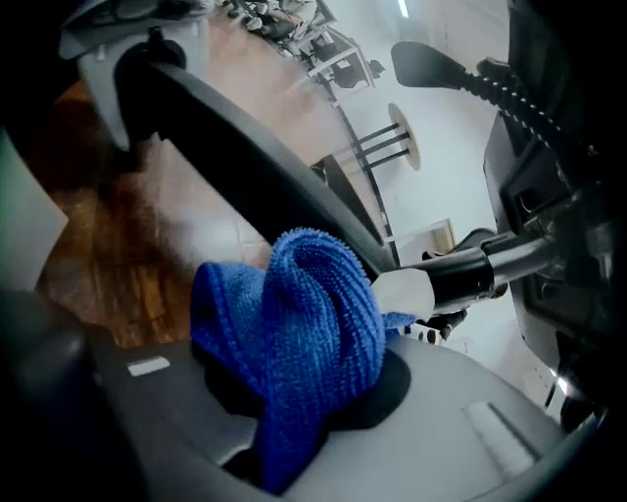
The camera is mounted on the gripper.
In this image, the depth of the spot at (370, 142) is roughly 195.7 cm.
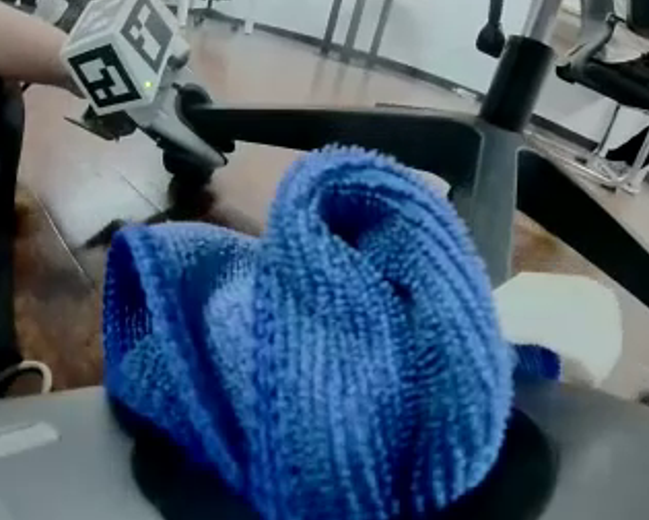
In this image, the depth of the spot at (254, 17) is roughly 254.9 cm.
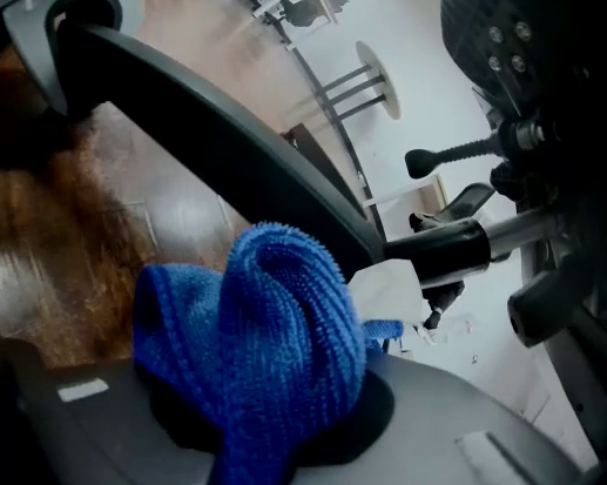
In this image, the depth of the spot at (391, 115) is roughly 188.4 cm.
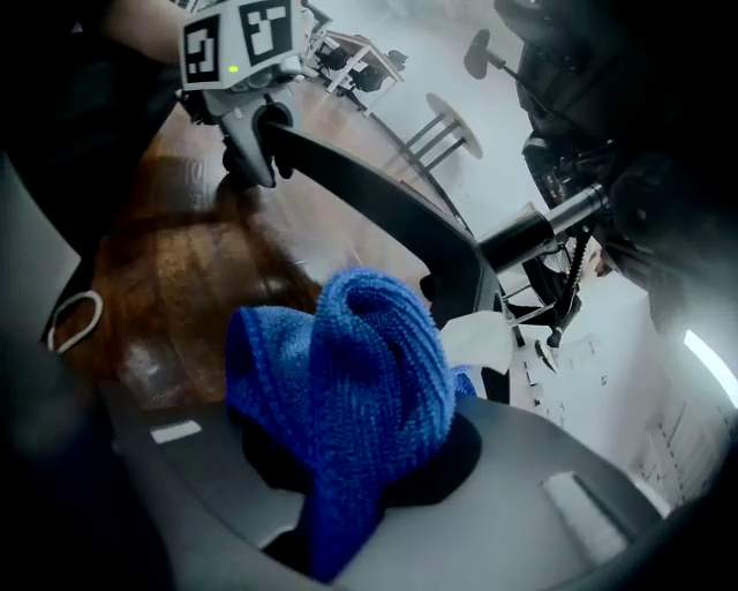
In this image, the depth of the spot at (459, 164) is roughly 187.5 cm.
